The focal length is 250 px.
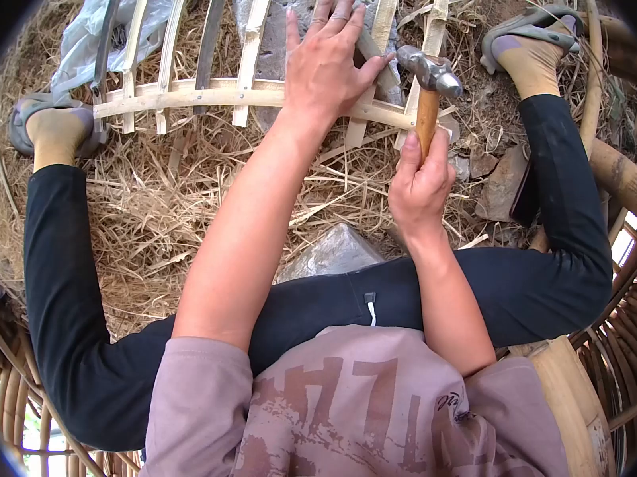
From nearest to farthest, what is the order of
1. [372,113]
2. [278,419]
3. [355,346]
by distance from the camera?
1. [278,419]
2. [355,346]
3. [372,113]

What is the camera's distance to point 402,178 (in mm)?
239

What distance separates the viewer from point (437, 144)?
0.207m

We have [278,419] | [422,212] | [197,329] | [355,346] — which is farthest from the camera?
[422,212]

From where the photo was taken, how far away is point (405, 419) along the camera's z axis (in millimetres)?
148

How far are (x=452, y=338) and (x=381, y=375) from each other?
12.2 cm

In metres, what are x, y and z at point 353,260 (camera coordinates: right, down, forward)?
(0.062, 0.039, 0.436)

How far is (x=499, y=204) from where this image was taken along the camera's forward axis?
402 millimetres

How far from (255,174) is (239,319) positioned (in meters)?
0.131

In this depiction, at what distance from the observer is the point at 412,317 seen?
326mm

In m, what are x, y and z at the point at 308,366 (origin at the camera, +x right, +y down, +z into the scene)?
(-0.009, 0.112, 0.194)

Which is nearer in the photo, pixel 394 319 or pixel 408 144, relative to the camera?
pixel 408 144

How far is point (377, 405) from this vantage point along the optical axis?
6.07 inches

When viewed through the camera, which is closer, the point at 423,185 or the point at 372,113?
the point at 423,185

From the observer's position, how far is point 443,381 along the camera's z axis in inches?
6.96

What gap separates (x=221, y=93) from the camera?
9.47 inches

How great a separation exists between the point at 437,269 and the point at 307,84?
0.251 metres

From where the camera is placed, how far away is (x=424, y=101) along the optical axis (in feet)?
0.581

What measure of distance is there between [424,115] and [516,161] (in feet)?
1.118

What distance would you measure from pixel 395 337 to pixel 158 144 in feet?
1.496

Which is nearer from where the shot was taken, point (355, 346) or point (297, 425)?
point (297, 425)

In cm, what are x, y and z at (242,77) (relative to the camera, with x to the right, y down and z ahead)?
(-9.1, -19.4, 23.7)

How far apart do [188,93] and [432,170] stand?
29.4 cm
